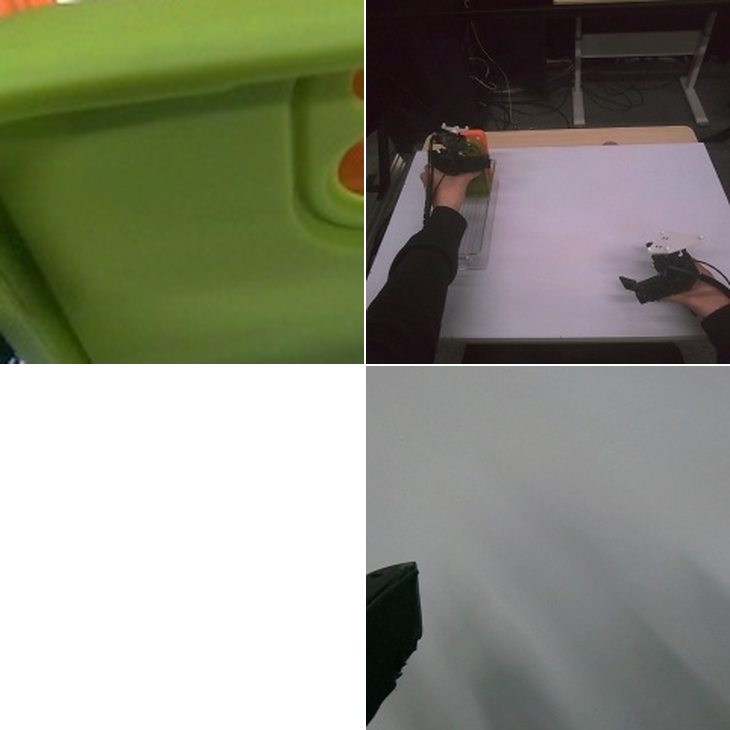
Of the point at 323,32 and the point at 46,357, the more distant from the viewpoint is the point at 46,357.
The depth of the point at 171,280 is 7.6 centimeters.
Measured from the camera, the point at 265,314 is 8.1 centimeters away.
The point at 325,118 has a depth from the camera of 6.0 centimeters.
